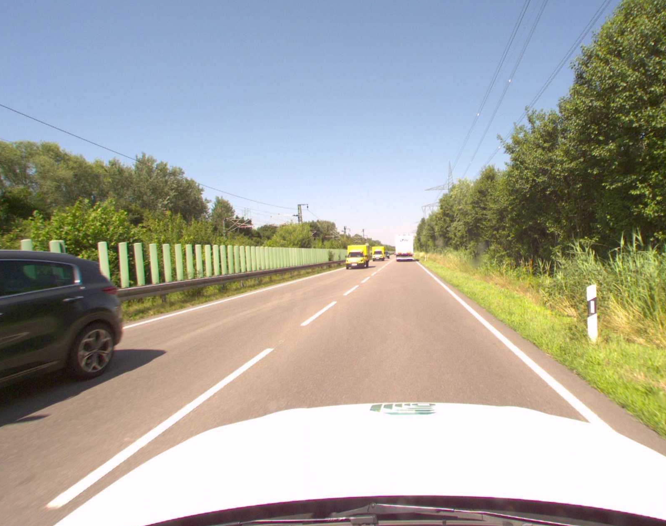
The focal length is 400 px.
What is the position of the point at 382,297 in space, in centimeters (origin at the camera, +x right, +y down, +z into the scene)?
(174, 113, 1351)

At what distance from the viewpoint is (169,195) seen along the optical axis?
7398 centimetres

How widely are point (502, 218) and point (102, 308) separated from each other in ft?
72.3

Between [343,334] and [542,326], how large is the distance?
365cm

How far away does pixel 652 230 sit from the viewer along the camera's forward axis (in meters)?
9.86

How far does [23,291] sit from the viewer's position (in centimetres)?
486

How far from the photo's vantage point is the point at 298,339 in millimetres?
7423

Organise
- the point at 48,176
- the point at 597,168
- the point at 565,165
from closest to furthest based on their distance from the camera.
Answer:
the point at 597,168
the point at 565,165
the point at 48,176

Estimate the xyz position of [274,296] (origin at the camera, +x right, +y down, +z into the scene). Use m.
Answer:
(-1.96, 1.19, 15.08)

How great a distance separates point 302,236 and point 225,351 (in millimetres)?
34232

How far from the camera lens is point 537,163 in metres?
14.9

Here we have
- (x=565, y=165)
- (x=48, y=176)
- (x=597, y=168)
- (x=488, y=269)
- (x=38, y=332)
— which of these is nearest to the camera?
(x=38, y=332)

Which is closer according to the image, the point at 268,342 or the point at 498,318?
the point at 268,342

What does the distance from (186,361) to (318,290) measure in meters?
11.0

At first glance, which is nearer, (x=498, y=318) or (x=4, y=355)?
(x=4, y=355)

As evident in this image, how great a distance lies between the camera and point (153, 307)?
7.06m

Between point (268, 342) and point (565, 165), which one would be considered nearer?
point (268, 342)

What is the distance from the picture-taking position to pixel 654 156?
8.96 meters

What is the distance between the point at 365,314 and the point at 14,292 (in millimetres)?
6559

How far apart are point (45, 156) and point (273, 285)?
5361 cm

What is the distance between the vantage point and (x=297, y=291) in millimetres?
16652

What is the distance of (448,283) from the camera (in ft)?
58.7

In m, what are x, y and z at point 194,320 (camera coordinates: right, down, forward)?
(-3.14, 1.33, 10.23)
